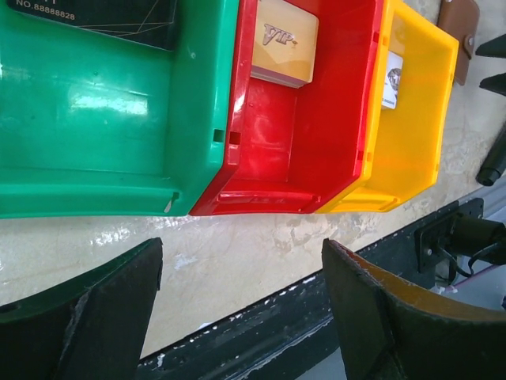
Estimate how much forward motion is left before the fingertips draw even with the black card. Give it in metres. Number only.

0.117

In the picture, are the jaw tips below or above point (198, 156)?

below

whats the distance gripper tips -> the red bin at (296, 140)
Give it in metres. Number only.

0.162

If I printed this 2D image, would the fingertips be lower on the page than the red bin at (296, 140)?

yes

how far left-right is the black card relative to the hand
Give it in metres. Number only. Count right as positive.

-0.058

